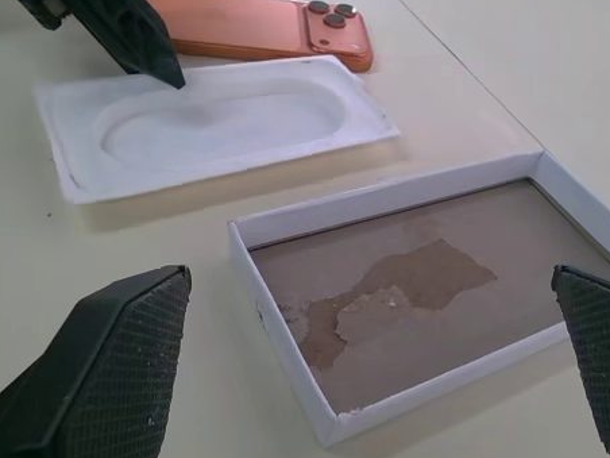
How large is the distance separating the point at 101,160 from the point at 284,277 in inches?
4.25

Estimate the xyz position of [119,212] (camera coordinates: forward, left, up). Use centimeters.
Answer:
(23.9, 8.2, 0.7)

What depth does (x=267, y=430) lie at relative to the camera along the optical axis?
0.176 metres

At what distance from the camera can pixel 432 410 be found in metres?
0.187

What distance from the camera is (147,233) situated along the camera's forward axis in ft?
0.763

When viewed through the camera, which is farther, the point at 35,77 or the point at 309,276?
the point at 35,77

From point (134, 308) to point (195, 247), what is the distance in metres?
0.156

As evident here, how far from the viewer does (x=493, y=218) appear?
26.6 centimetres

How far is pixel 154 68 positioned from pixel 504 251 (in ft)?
0.655

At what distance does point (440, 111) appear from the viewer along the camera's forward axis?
33.2cm

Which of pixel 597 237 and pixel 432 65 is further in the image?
pixel 432 65

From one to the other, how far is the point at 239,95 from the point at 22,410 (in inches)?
10.71

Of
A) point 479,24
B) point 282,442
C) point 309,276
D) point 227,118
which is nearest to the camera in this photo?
point 282,442

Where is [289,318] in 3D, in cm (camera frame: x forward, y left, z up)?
(21.0, 0.6, -3.5)

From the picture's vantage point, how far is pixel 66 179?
0.244 meters

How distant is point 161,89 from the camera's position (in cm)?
30.3

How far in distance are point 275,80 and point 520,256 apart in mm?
174

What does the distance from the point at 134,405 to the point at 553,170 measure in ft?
0.915

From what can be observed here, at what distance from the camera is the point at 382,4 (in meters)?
0.430

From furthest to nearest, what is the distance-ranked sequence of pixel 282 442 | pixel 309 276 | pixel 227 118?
1. pixel 227 118
2. pixel 309 276
3. pixel 282 442

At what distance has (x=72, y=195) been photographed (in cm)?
23.8

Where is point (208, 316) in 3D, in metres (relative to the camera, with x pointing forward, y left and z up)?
(0.207, 0.037, -0.034)

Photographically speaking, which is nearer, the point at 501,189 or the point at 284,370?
the point at 284,370
